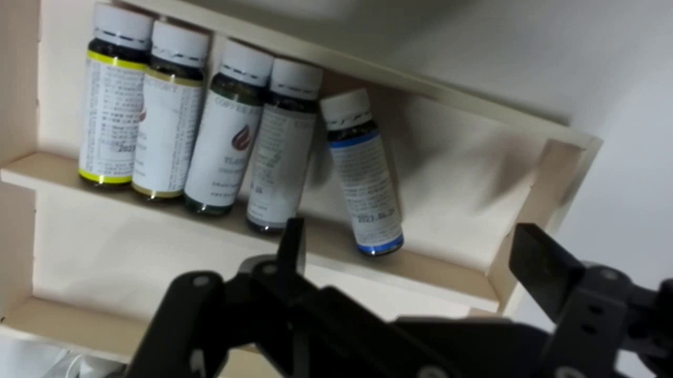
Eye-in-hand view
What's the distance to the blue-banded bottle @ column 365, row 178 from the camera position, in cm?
17 cm.
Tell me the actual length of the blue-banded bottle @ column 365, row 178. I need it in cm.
8 cm.
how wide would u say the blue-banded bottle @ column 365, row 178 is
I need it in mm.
25 mm.
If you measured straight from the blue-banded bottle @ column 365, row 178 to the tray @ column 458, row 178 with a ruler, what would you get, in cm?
5 cm.
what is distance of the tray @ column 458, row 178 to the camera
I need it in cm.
19 cm.
